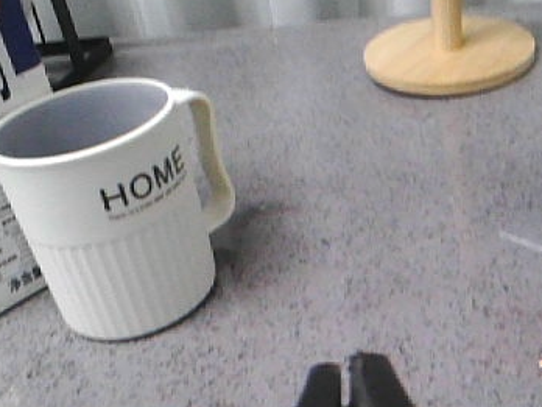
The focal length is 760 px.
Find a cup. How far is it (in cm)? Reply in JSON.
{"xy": [94, 162], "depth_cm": 30.7}
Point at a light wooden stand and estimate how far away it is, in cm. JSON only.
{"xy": [446, 53], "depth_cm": 56.6}
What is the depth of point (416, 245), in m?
0.39
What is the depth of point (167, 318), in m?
0.35
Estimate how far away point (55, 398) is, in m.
0.33
